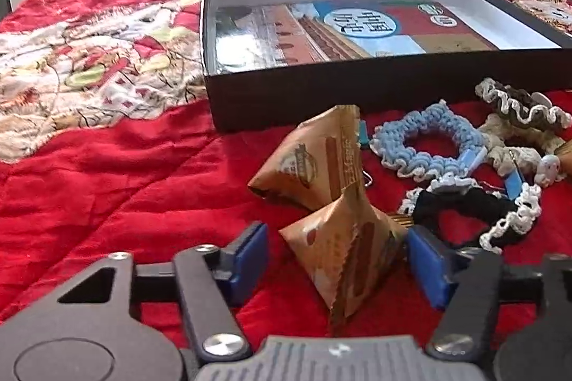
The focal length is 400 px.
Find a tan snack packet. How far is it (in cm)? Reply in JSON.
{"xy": [314, 163], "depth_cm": 18.5}
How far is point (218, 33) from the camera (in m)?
0.346
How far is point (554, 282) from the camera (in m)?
0.078
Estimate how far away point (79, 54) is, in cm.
32.4
